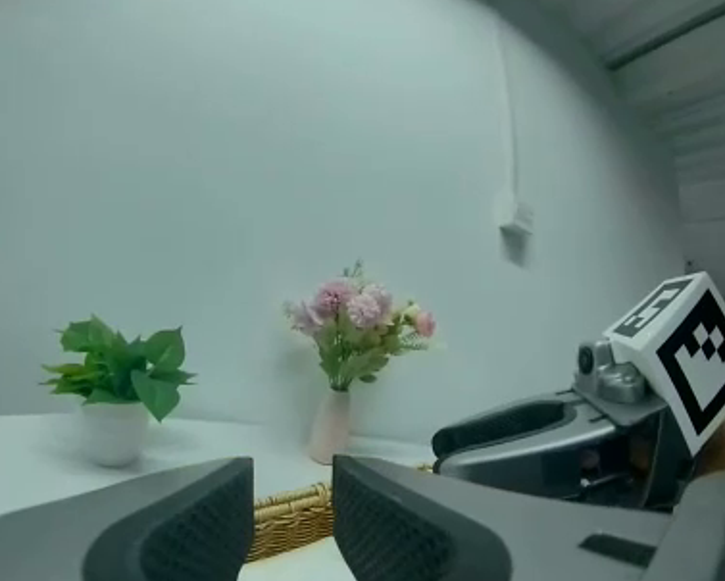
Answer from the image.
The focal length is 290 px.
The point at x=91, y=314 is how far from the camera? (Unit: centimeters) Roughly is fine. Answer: 41 centimeters.
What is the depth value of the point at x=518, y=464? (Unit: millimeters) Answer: 136 millimeters.
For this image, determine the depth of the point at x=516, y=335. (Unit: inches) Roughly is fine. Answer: 32 inches.
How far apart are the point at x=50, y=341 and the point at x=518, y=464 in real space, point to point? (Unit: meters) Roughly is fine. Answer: 0.74 meters.
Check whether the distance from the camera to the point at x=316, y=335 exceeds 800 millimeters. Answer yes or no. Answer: No.
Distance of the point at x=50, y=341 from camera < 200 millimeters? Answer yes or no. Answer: No.
